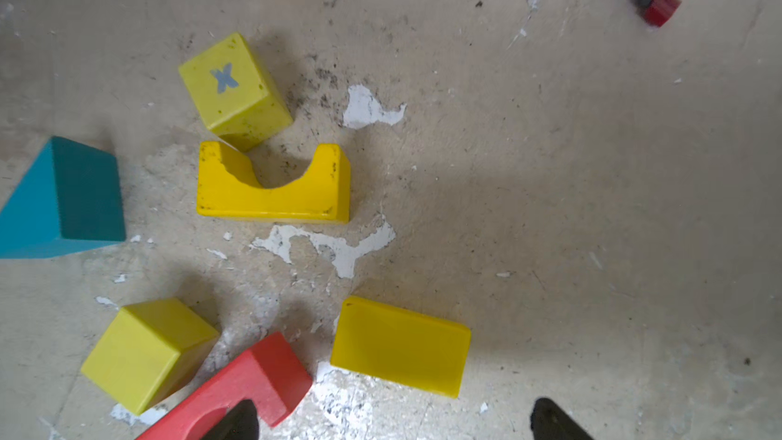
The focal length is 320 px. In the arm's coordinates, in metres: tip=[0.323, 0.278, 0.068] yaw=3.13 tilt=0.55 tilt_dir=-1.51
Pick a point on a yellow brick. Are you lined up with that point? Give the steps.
Yellow brick: pixel (399, 346)
Spot straight below the gripper: (394, 371)
Offset right in the image: about 0.002 m
Offset up in the image: about 0.010 m
Image right, in the arm's axes = (cos(yaw), sin(yaw)) = (cos(3.13), sin(3.13)) = (-1.000, 0.012)
Image up, in the arm's axes = (-sin(yaw), cos(yaw)) = (-0.012, -1.000)
Move = offset right * image right + offset up * image up = 0.002 * (-1.000, 0.012) + 0.010 * (-0.012, -1.000) = (-0.002, -0.010) m
Target = tip + move = (0.323, 0.278) + (-0.002, -0.010) = (0.321, 0.268) m
Length of the move = sqrt((-0.002)^2 + (-0.010)^2) = 0.010 m
Lined up (within 0.02 m)? 0.010 < 0.02, so yes
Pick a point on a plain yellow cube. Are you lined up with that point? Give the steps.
Plain yellow cube: pixel (147, 353)
Spot straight below the gripper: (394, 371)
Offset right in the image: about -0.097 m
Offset up in the image: about 0.011 m
Image right, in the arm's axes = (cos(yaw), sin(yaw)) = (cos(3.13), sin(3.13)) = (-1.000, 0.012)
Image up, in the arm's axes = (-sin(yaw), cos(yaw)) = (-0.012, -1.000)
Move = offset right * image right + offset up * image up = -0.097 * (-1.000, 0.012) + 0.011 * (-0.012, -1.000) = (0.097, -0.012) m
Target = tip + move = (0.323, 0.278) + (0.097, -0.012) = (0.420, 0.266) m
Length of the move = sqrt(0.097^2 + (-0.012)^2) = 0.098 m
Lined up (within 0.02 m)? 0.098 >= 0.02, so no
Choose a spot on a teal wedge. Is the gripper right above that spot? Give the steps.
Teal wedge: pixel (57, 203)
Spot straight below the gripper: (394, 371)
Offset right in the image: about -0.136 m
Offset up in the image: about 0.066 m
Image right, in the arm's axes = (cos(yaw), sin(yaw)) = (cos(3.13), sin(3.13)) = (-1.000, 0.012)
Image up, in the arm's axes = (-sin(yaw), cos(yaw)) = (-0.012, -1.000)
Move = offset right * image right + offset up * image up = -0.136 * (-1.000, 0.012) + 0.066 * (-0.012, -1.000) = (0.135, -0.068) m
Target = tip + move = (0.323, 0.278) + (0.135, -0.068) = (0.458, 0.210) m
Length of the move = sqrt(0.135^2 + (-0.068)^2) = 0.151 m
Lined up (within 0.02 m)? 0.151 >= 0.02, so no
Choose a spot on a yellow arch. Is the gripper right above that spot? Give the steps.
Yellow arch: pixel (276, 193)
Spot straight below the gripper: (394, 371)
Offset right in the image: about -0.047 m
Offset up in the image: about 0.069 m
Image right, in the arm's axes = (cos(yaw), sin(yaw)) = (cos(3.13), sin(3.13)) = (-1.000, 0.012)
Image up, in the arm's axes = (-sin(yaw), cos(yaw)) = (-0.012, -1.000)
Move = offset right * image right + offset up * image up = -0.047 * (-1.000, 0.012) + 0.069 * (-0.012, -1.000) = (0.046, -0.070) m
Target = tip + move = (0.323, 0.278) + (0.046, -0.070) = (0.369, 0.208) m
Length of the move = sqrt(0.046^2 + (-0.070)^2) = 0.084 m
Lined up (within 0.02 m)? 0.084 >= 0.02, so no
